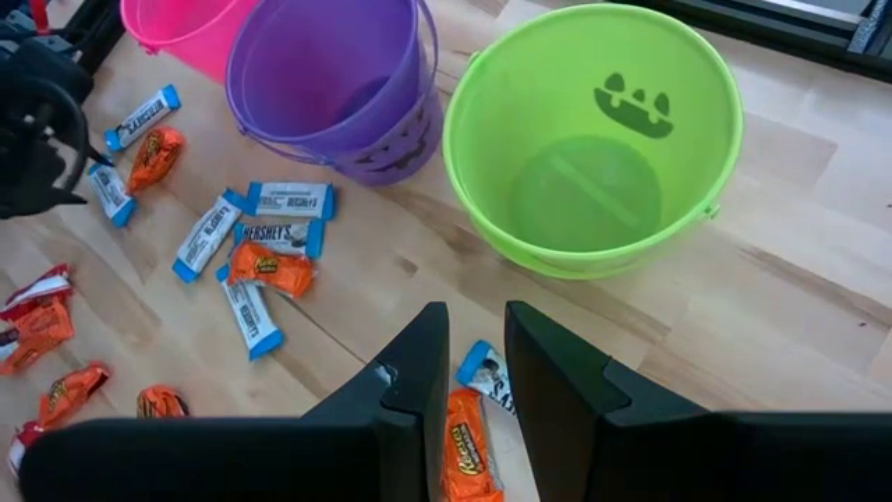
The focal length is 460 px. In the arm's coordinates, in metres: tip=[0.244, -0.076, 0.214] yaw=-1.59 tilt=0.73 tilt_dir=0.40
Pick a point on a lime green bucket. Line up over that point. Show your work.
Lime green bucket: at (593, 134)
Going straight down, the gripper lands at: (570, 368)
Offset right in the picture ~ 0.030 m
Offset up in the picture ~ 0.169 m
Picture right, in the arm's axes = (cos(yaw), sin(yaw)) = (cos(-1.59), sin(-1.59)) = (-0.019, -1.000)
Picture up, in the arm's axes = (-sin(yaw), cos(yaw)) = (1.000, -0.019)
Move = offset right * picture right + offset up * picture up = 0.030 * (-0.019, -1.000) + 0.169 * (1.000, -0.019) = (0.168, -0.033) m
Goal = tip + move = (0.244, -0.076) + (0.168, -0.033) = (0.412, -0.109) m
Distance to move = sqrt(0.168**2 + (-0.033)**2) = 0.171 m
Lined up to begin with (within 0.02 m)? 0.171 >= 0.02, so no
